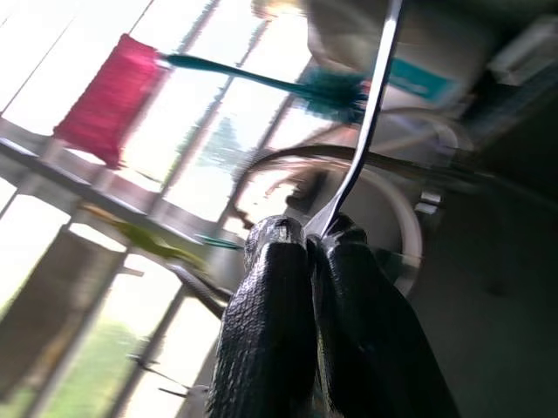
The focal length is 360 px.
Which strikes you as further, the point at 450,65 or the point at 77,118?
the point at 77,118

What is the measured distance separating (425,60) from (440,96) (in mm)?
60

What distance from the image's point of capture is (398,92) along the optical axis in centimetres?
49.9

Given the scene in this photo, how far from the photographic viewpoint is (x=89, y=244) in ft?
1.724

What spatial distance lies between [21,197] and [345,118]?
52.8 centimetres

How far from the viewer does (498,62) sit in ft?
1.162

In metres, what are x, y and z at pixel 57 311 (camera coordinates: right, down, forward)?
(-0.322, 0.148, 0.502)

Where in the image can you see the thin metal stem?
(370, 122)

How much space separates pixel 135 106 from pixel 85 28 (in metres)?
0.201

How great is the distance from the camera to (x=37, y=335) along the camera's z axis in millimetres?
492

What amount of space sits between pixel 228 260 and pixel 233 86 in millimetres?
287

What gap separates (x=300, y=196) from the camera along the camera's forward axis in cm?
55.8

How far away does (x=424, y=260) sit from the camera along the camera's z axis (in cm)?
42.8

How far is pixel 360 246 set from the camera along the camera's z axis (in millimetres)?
79

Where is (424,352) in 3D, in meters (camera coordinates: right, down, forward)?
(0.025, 0.025, 0.061)

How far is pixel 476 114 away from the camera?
0.429 metres

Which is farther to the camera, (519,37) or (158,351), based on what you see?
(158,351)
